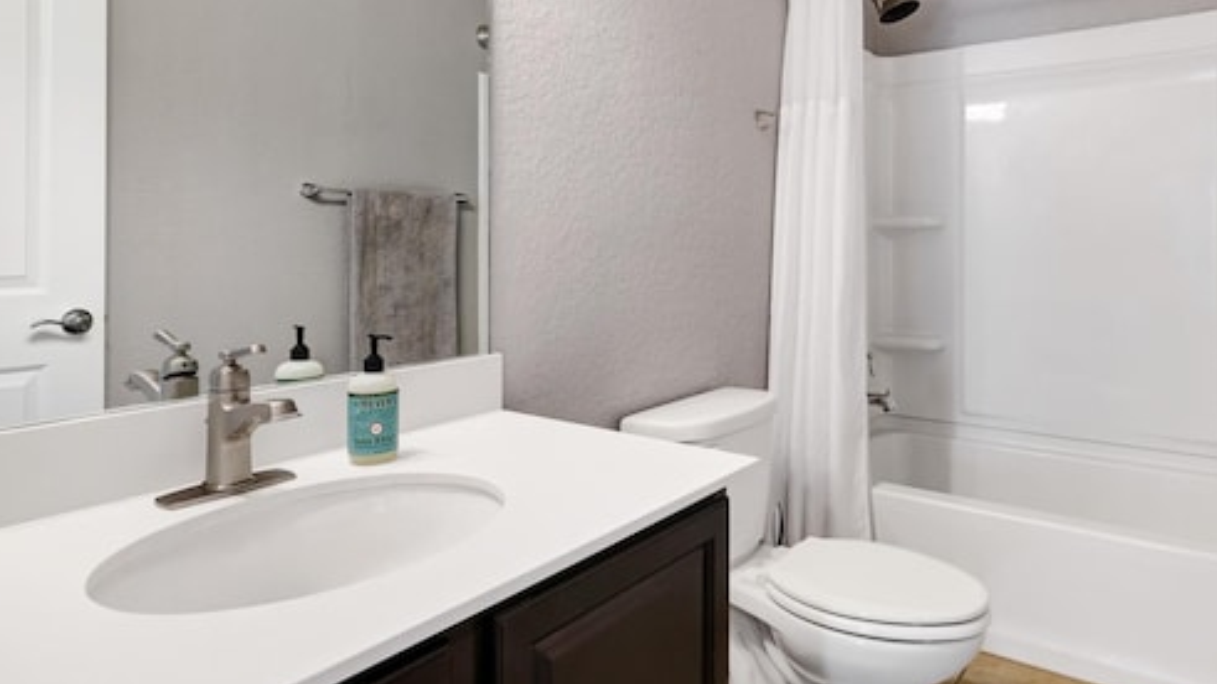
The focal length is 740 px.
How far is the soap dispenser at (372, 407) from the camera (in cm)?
106.8
